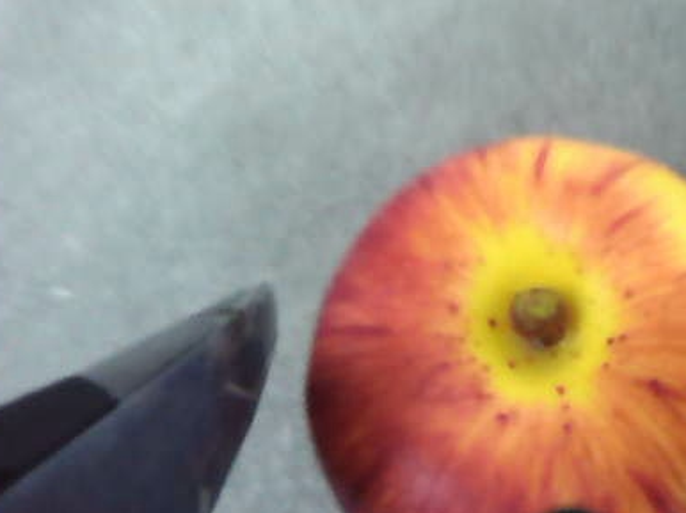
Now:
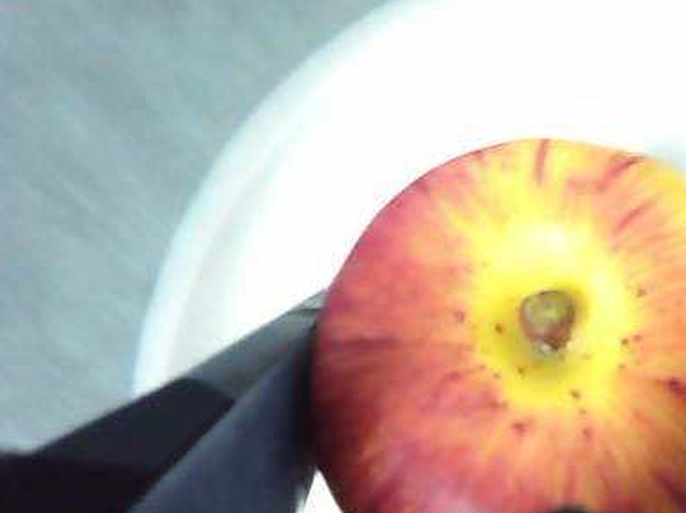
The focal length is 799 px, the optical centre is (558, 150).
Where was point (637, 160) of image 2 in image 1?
moved
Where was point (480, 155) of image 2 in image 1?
moved
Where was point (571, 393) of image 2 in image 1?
moved
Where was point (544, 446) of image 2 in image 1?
moved
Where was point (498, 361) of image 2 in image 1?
moved
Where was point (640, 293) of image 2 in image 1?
moved
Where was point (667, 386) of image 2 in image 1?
moved
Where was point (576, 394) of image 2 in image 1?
moved
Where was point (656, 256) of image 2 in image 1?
moved
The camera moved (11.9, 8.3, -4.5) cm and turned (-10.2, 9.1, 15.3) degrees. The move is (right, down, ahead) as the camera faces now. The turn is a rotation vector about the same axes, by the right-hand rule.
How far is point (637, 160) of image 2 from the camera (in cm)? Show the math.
Match in image 1: it moved, so can't triangulate
Depth ~ 10.7 cm
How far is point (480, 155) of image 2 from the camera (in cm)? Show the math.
Match in image 1: it moved, so can't triangulate
Depth ~ 10.9 cm
